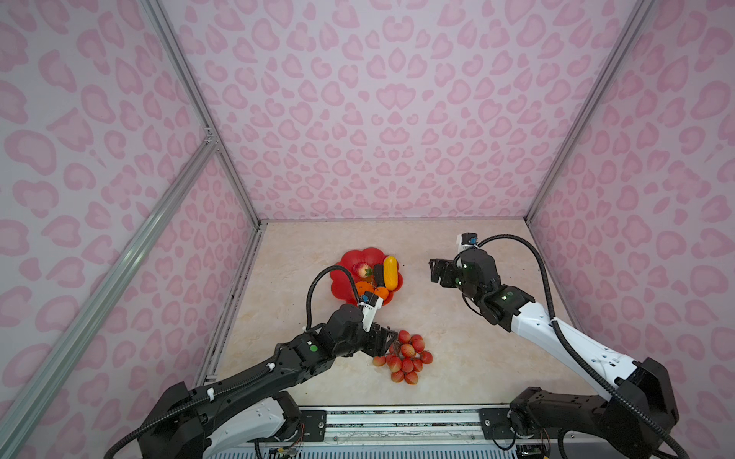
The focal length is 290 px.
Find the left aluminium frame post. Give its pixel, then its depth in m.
(211, 131), 0.922 m
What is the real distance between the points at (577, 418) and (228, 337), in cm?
93.8
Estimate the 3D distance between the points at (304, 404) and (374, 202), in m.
0.77
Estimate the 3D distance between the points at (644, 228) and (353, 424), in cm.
92.4
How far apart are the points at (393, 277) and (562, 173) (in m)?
0.73
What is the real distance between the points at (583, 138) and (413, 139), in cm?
56.1
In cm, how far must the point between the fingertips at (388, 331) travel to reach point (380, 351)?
9.6
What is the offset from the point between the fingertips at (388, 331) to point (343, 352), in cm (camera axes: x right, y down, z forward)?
-10.5, 0.7, -14.0
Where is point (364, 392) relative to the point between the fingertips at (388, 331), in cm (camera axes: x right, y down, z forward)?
-6.7, 17.9, 2.0
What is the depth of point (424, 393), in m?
0.81
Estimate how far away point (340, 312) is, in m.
0.61
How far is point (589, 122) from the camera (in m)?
0.91
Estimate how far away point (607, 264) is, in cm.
87.7
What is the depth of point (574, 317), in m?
1.00
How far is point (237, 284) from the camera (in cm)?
108.0
